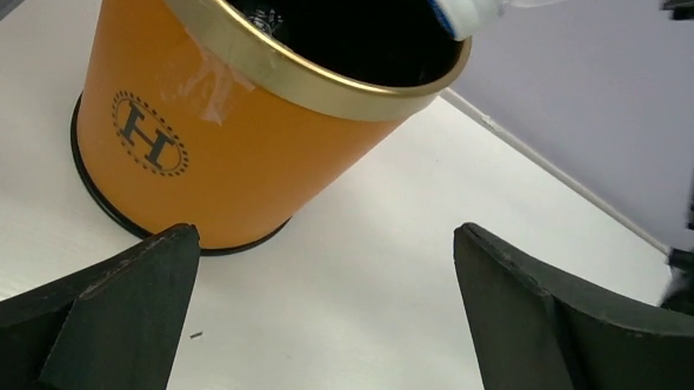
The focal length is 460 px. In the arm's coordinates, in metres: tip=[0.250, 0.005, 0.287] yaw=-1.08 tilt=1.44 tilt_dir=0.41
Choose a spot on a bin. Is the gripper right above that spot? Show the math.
Bin: at (218, 142)
Going straight down, the gripper lands at: (151, 356)
Error right in the image: about -0.014 m (measured in the arm's xy plane; from this camera angle, the point appears right of the landing spot)
Error up in the image: about 0.095 m
Image right, in the arm's axes = (cos(yaw), sin(yaw)) = (cos(-1.08), sin(-1.08)) = (0.471, -0.882)
Image up, in the arm's axes = (-sin(yaw), cos(yaw)) = (0.882, 0.471)
Move = error right * image right + error up * image up = -0.014 * (0.471, -0.882) + 0.095 * (0.882, 0.471) = (0.077, 0.057) m
Target = tip + move = (0.250, 0.005) + (0.077, 0.057) = (0.327, 0.062) m
Distance to move = sqrt(0.077^2 + 0.057^2) = 0.096 m
Lined up (within 0.02 m)? 0.096 >= 0.02, so no
